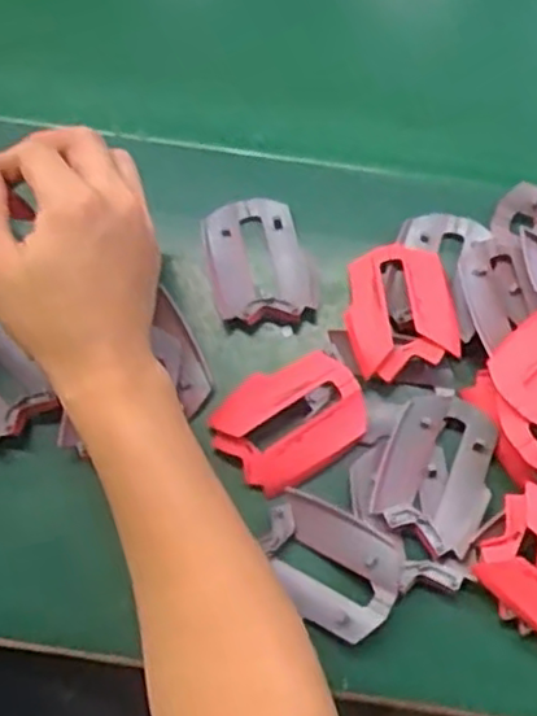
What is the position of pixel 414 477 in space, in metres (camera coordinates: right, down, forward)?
(0.078, 0.064, 0.456)

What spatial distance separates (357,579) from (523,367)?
140 mm

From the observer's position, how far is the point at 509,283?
0.48 metres

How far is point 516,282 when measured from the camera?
481mm

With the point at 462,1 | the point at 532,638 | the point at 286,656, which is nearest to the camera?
the point at 286,656

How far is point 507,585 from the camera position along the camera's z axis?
0.42 metres

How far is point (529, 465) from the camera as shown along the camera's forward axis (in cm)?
43.3

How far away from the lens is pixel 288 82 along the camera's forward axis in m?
0.96

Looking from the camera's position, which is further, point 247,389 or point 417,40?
point 417,40

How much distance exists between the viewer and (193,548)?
1.313 ft

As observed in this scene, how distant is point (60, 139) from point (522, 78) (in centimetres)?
67.4

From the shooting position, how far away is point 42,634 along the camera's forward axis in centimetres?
44.4

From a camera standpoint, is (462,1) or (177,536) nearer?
(177,536)

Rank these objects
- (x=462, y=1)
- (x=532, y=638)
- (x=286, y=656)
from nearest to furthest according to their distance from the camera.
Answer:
1. (x=286, y=656)
2. (x=532, y=638)
3. (x=462, y=1)

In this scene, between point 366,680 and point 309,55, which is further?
point 309,55

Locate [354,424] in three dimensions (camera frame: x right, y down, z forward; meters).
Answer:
(0.047, 0.036, 0.461)

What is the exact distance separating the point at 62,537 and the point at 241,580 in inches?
4.56

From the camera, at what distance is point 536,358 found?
44.4 centimetres

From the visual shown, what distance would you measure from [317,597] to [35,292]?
0.675 feet

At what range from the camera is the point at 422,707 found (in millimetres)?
435

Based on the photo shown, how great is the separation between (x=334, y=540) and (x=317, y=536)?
10 millimetres

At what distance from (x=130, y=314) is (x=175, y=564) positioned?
0.12m

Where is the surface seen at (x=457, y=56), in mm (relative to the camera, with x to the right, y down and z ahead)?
(210, -336, 931)
